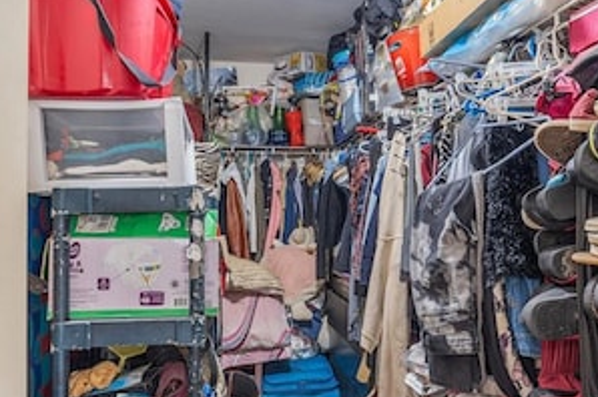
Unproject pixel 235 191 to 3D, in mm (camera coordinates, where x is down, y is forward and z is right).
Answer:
(-40, 3730, -424)

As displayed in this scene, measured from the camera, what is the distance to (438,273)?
1.45m

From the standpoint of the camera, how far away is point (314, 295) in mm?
3494

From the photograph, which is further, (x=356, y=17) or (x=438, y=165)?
(x=356, y=17)

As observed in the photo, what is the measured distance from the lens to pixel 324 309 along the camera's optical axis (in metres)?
3.52

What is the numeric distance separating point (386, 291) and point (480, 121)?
83 cm

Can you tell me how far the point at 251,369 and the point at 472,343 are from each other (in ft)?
7.29

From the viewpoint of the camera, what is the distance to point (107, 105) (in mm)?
1492

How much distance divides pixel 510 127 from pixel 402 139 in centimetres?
77

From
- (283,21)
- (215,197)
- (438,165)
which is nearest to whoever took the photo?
(438,165)

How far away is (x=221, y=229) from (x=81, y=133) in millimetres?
2229

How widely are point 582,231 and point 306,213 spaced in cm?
278

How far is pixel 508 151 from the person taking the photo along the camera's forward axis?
1.50m

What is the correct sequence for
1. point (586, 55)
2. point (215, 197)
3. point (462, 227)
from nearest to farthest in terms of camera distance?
point (586, 55), point (462, 227), point (215, 197)

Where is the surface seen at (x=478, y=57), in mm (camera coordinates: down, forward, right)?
(-458, 1776, 590)

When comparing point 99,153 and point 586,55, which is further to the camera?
point 99,153

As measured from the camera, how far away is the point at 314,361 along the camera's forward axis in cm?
337

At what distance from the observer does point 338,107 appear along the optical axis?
3.83 metres

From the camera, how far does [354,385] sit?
299 cm

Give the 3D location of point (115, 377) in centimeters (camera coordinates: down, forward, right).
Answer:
(57, 170, -57)

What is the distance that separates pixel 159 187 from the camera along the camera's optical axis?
5.02ft

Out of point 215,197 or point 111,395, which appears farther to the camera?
point 215,197

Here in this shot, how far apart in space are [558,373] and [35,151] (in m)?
1.46
